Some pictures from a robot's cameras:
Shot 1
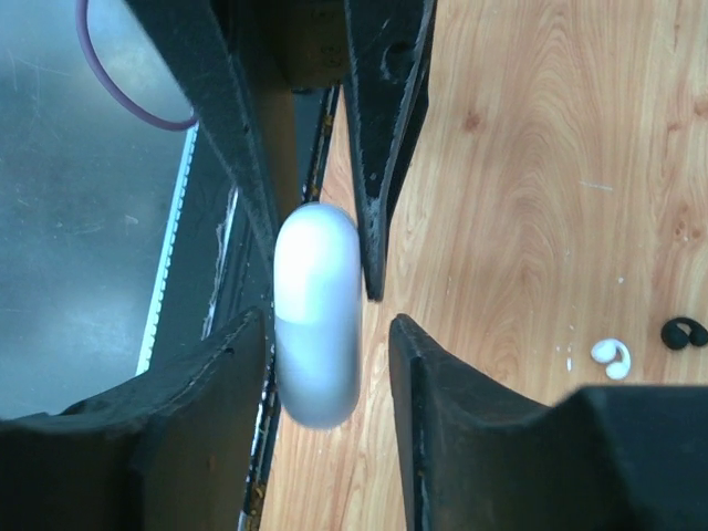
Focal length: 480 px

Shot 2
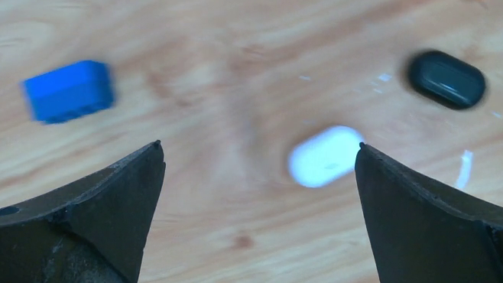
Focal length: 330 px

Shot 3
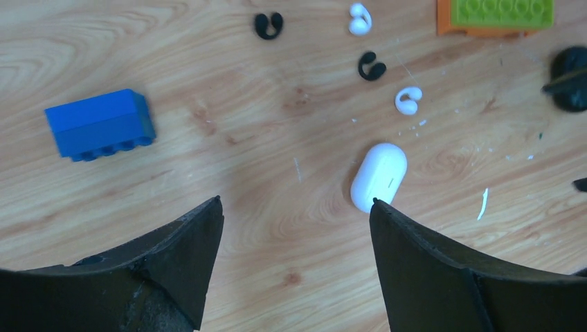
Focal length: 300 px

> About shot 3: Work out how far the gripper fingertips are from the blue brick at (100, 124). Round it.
Distance is 0.18 metres.
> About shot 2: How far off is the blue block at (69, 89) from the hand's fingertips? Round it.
About 0.22 metres from the blue block at (69, 89).
